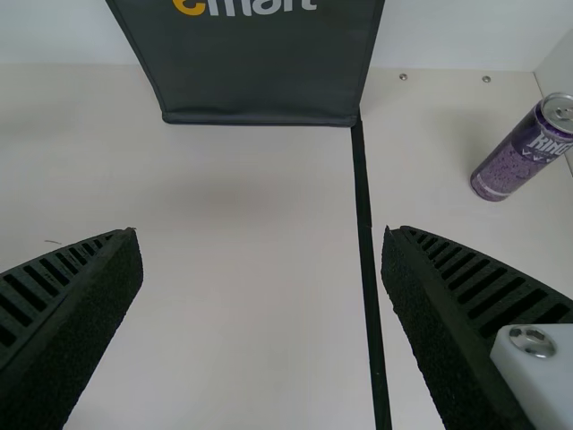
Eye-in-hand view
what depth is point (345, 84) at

Close to 47.5 centimeters.

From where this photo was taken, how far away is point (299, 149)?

52.3 centimeters, roughly.

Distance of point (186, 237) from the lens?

It's 46.1 centimeters away.

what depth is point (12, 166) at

About 50.4 centimeters.

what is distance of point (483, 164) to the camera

Somewhere near 47.1 centimeters.

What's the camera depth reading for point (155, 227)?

Looks like 46.7 centimeters.

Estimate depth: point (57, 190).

Its depth is about 48.8 centimeters.

